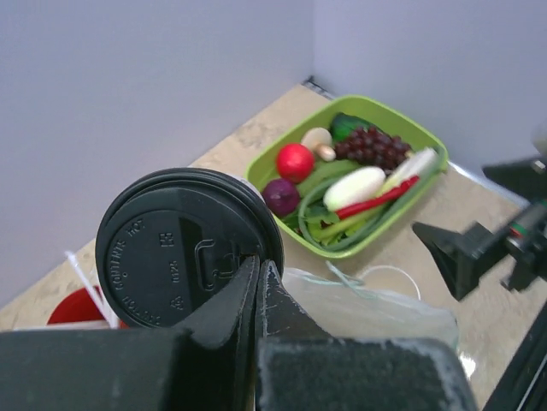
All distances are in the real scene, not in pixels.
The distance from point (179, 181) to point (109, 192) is 23.4 in.
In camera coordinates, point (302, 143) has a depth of 27.5 in.
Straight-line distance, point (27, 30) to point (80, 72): 3.1 in.
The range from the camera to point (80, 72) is 19.7 in.
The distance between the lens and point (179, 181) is 5.6 in.
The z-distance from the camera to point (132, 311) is 5.9 in.
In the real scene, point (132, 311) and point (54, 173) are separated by 20.7 in, point to point.
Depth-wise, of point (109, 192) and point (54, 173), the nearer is point (54, 173).
